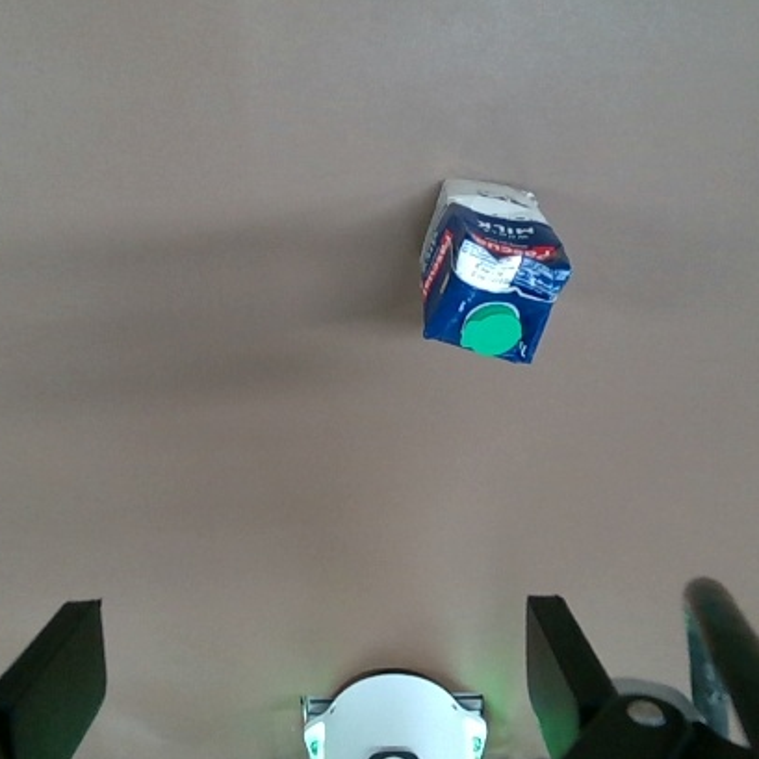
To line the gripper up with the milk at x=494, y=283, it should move 85 millimeters to the right and 68 millimeters up.
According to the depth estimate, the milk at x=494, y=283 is 394 millimeters from the camera.
